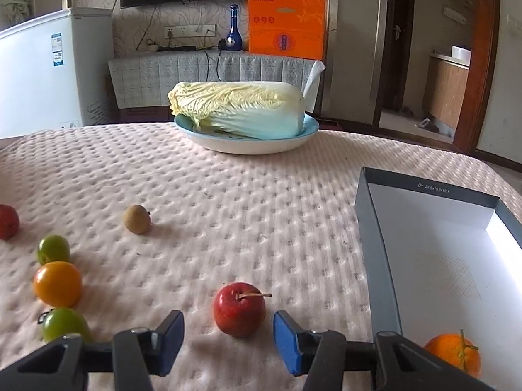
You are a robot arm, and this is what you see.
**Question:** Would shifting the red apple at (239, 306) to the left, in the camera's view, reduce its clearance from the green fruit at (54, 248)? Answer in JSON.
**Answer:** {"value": "yes"}

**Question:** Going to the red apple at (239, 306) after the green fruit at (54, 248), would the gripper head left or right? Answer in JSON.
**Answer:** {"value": "right"}

